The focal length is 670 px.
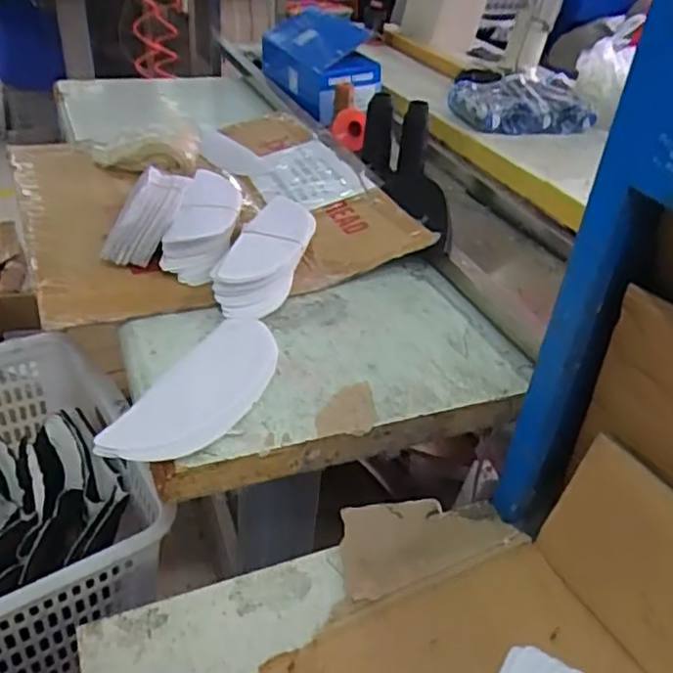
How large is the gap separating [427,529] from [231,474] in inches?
6.94

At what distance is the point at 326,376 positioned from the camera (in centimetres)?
68.6

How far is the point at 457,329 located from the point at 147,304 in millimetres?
359

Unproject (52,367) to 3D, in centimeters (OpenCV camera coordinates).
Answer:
(-40.4, 4.4, 95.4)

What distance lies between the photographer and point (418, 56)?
1.486 meters

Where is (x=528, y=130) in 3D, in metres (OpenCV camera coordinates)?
(0.330, -0.354, 1.152)

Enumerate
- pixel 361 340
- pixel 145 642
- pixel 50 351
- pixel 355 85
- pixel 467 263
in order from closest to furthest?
pixel 145 642, pixel 361 340, pixel 467 263, pixel 50 351, pixel 355 85

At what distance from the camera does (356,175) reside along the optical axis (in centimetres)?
102.9

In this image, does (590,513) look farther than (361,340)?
No

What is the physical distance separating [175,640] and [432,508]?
232 mm

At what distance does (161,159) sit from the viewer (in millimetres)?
1025

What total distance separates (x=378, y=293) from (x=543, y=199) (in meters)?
0.356

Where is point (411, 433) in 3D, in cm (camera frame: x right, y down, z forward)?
(7.2, 9.4, 64.9)

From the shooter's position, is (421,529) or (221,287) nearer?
(421,529)

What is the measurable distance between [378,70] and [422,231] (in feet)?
1.941

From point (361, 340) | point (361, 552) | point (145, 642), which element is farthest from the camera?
point (361, 340)

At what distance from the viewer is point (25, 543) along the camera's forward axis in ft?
2.434

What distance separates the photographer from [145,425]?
593 mm

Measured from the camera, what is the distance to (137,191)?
34.12 inches

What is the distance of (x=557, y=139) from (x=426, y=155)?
0.230 meters

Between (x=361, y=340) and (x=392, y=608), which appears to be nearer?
(x=392, y=608)

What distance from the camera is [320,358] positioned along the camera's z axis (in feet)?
2.323

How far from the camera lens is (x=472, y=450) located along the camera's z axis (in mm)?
1314
